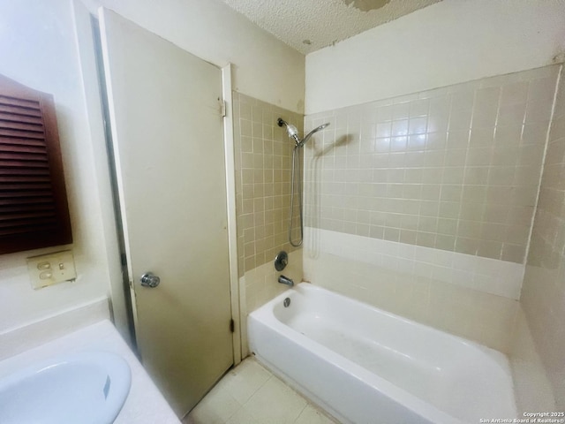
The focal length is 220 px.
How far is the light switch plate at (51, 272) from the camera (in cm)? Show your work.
Edges: (29, 274), (75, 264)
Physical size ≈ 17.1 cm
Size in pixels = sqrt((75 - 29)^2 + (274 - 264)^2) = 47 px
Depth = focal length * physical size / size in pixels = 220 * 17.1 / 47 = 80.0 cm
